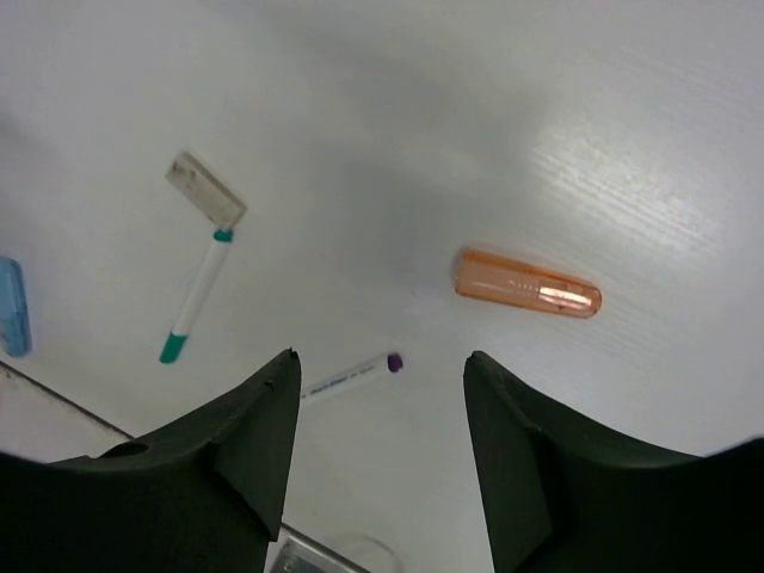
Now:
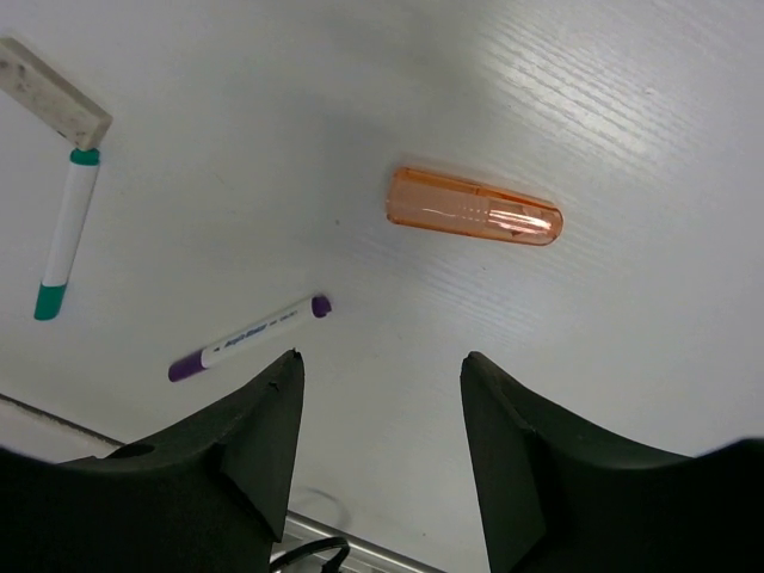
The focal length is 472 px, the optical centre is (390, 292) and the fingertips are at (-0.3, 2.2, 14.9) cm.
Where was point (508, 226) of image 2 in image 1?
[556, 301]
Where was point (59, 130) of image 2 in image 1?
[209, 216]
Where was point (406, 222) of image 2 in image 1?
[470, 294]
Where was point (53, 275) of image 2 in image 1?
[180, 326]
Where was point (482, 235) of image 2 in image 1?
[533, 308]
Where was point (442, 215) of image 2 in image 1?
[500, 290]
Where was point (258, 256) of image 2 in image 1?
[347, 318]
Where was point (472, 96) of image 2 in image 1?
[524, 197]
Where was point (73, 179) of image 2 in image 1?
[212, 253]
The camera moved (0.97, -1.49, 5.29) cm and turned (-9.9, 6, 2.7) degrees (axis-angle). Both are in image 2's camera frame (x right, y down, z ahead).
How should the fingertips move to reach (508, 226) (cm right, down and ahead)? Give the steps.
Same point in image 1: (556, 301)
Lens distortion: small
Corrected for the turn = (556, 301) rotated by (9.9, -6, -2.7) degrees = (502, 213)
Shift in y = 213 - 226 = -13 px
Pixels from centre = 213 - 292 = -79 px
Depth = (focal length * move down - pixels from centre * move ahead) / shift = (472 * (-1.49) - (-79) * 5.29) / (-13) = (-703.28 - (-417.91)) / (-13) = -285.37 / (-13) = 22.0 cm
Right of the camera = (x - centre x) * depth / focal length = (508 - 390) * 22.0 / 472 = 5.5 cm
Down from the camera = (y - centre y) * depth / focal length = (226 - 292) * 22.0 / 472 = -3.1 cm
From the fingertips = (right, down, depth) - fingertips = (5.5, -3.1, 22.0) - (-0.3, 2.2, 14.9) = (5.8, -5.3, 7.1) cm
Would the fingertips close on that exact spot? no
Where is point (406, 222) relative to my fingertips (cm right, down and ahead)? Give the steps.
Same point in image 1: (470, 294)
Lens distortion: small
Corrected for the turn = (470, 294) rotated by (9.9, -6, -2.7) degrees = (419, 209)
Shift in x = 419 - 406 = 13 px
Pixels from centre = 419 - 390 = 29 px
Depth = (focal length * move right - pixels from centre * move ahead) / shift = (472 * 0.97 - 29 * 5.29) / 13 = (457.84 - 153.41) / 13 = 304.43 / 13 = 23.4 cm
Right of the camera = (x - centre x) * depth / focal length = (406 - 390) * 23.4 / 472 = 0.8 cm
Down from the camera = (y - centre y) * depth / focal length = (222 - 292) * 23.4 / 472 = -3.5 cm
From the fingertips = (right, down, depth) - fingertips = (0.8, -3.5, 23.4) - (-0.3, 2.2, 14.9) = (1.1, -5.7, 8.5) cm
Would the fingertips close on that exact spot? no
